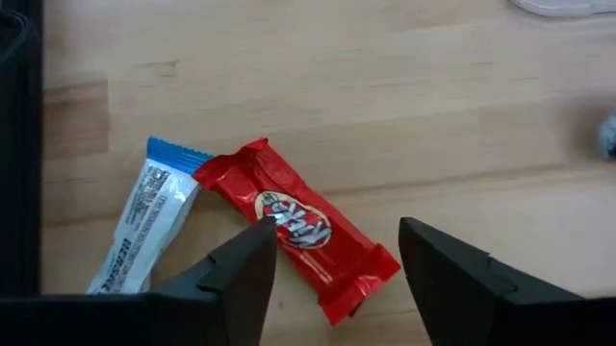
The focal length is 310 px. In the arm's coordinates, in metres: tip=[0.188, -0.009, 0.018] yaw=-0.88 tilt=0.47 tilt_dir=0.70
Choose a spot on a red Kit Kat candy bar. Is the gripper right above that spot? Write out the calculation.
Red Kit Kat candy bar: pixel (345, 264)
Going straight down, the gripper lands at: (335, 227)
Offset right in the image ≈ 0.004 m
Offset up in the image ≈ -0.016 m
Image right, in the arm's axes = (cos(yaw), sin(yaw)) = (cos(-0.88), sin(-0.88)) = (0.637, -0.771)
Image up, in the arm's axes = (-sin(yaw), cos(yaw)) = (0.771, 0.637)
Move = offset right × image right + offset up × image up = 0.004 × (0.637, -0.771) + (-0.016) × (0.771, 0.637) = (-0.010, -0.013) m
Target = tip + move = (0.188, -0.009) + (-0.010, -0.013) = (0.178, -0.022) m
Distance to move = √((-0.010)² + (-0.013)²) = 0.016 m
Lined up (within 0.02 m)? 0.016 < 0.02, so yes
